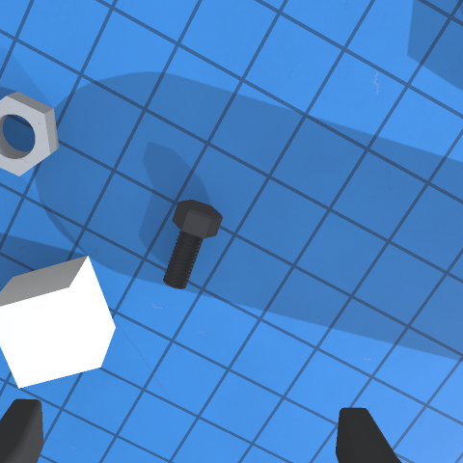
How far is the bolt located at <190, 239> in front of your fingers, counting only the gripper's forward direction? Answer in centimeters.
That'd be 11.5 cm.

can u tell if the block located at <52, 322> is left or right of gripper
Left for the block located at <52, 322>.

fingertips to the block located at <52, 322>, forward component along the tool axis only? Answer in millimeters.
It's 97 mm.

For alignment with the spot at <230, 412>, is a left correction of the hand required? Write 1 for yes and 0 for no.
0

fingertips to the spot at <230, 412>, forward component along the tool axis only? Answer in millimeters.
Still 128 mm.

